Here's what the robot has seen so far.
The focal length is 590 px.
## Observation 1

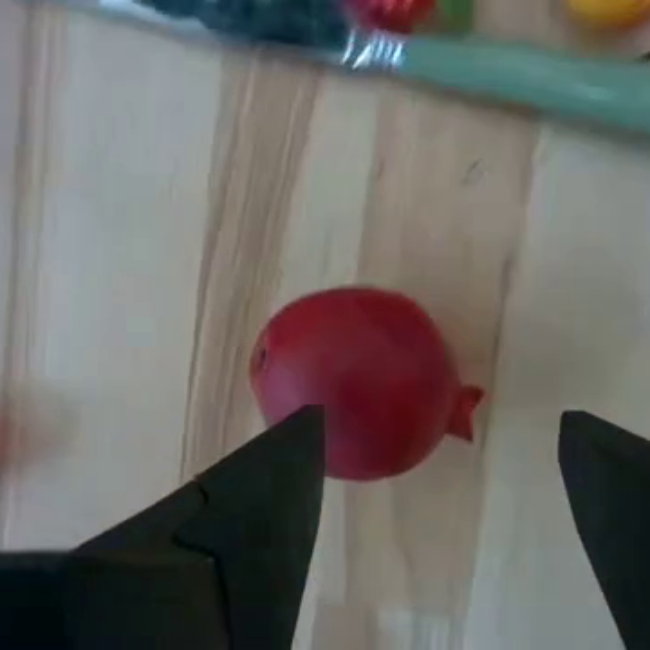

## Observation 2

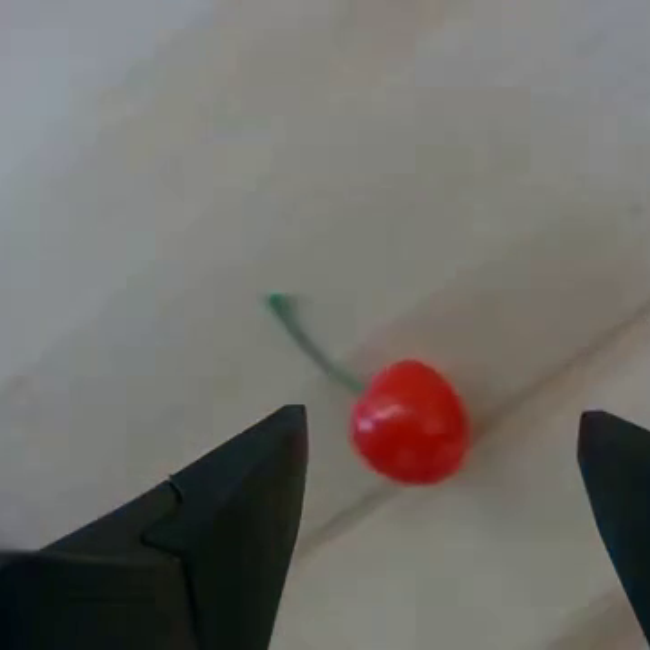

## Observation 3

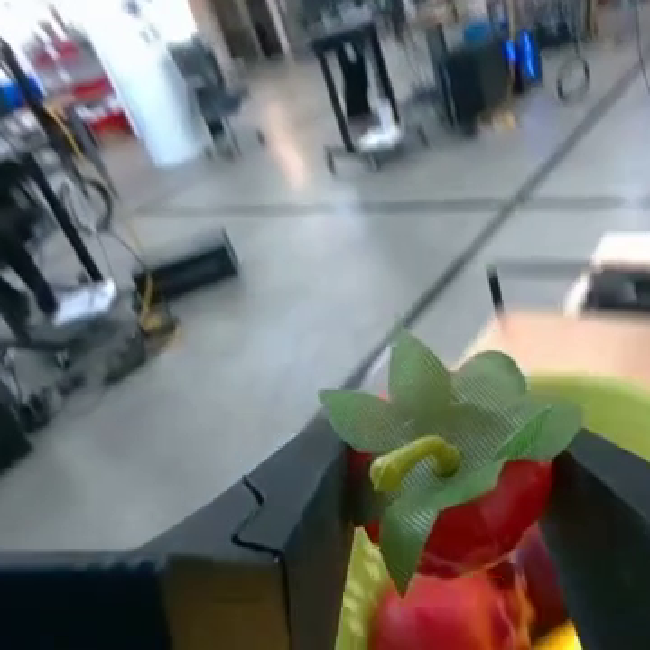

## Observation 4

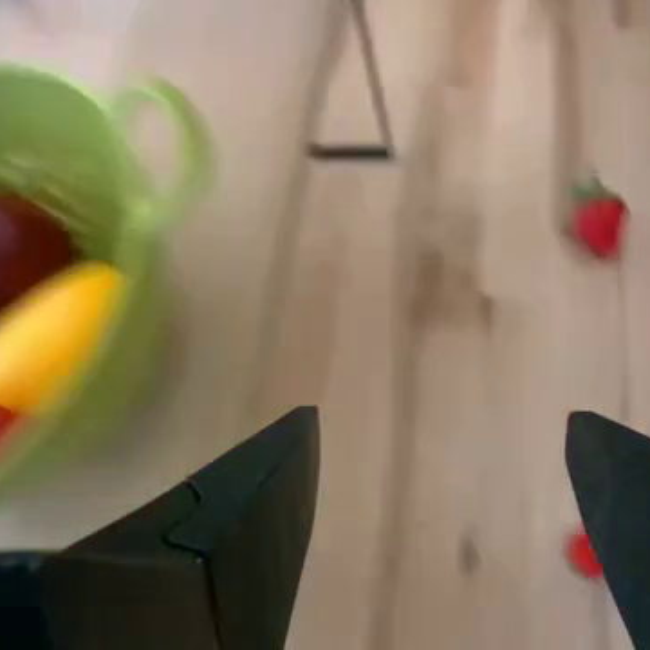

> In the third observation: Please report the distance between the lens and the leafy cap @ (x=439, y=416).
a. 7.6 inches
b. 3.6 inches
b
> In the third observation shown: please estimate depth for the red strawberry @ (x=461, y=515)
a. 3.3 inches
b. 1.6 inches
a
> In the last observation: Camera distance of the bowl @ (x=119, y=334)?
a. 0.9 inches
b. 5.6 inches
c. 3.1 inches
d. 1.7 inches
b
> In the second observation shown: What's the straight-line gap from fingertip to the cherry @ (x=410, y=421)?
0.3 inches
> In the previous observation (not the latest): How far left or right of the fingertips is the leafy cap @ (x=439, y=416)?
left by 0.1 inches
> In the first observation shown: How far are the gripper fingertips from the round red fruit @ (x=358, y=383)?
0.9 inches
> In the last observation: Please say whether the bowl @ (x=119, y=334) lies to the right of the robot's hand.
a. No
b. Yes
a
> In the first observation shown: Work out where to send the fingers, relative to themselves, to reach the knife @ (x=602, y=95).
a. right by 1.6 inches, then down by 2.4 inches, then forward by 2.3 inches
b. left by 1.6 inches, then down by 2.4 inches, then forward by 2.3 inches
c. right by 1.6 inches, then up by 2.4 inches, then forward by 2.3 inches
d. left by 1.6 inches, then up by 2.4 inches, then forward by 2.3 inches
c
